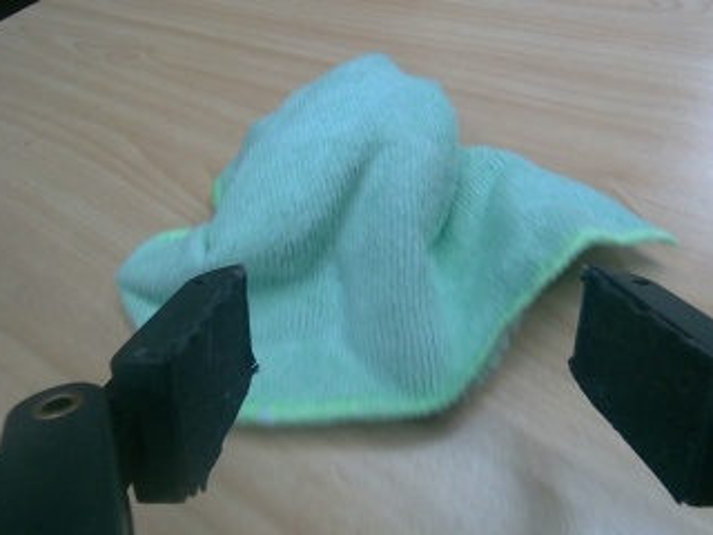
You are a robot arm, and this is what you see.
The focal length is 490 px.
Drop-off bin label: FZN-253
**As seen in the photo, which lies farther from the camera: the point at (444,446) or the point at (292,114)?**
The point at (292,114)

**How far apart are the point at (103,114) and the cloth at (379,268) in real space, point to point?**
218 mm

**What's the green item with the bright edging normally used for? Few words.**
wiping and cleaning surfaces

**Determine whether the point at (190,23) is positioned farther from the camera than the cloth at (379,268).**
Yes

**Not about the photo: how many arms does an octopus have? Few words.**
eight arms

**Give the depth of the point at (67,344) relative to the camera.**
180 mm

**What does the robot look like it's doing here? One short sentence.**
The gripper appears to be open and positioned to pick up the item on the table.

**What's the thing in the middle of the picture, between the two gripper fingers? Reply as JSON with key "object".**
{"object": "cloth"}

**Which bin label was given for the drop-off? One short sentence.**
The drop-off bin label is FZN-253.

